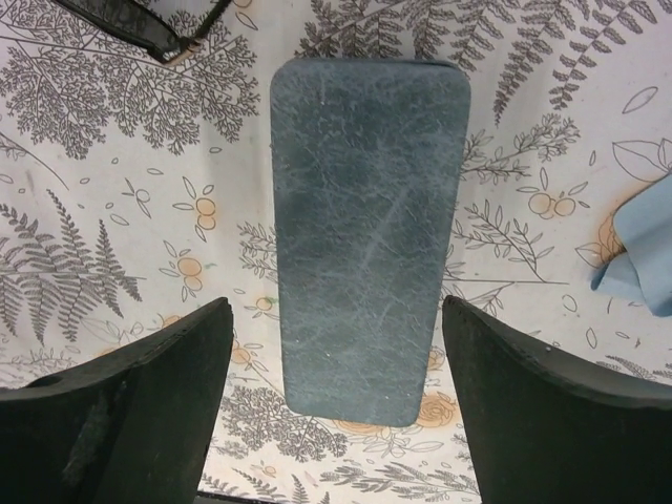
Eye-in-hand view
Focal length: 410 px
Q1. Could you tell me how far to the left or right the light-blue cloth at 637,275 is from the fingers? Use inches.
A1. 4.9 inches to the right

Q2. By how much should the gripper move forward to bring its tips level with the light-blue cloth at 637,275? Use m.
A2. About 0.021 metres

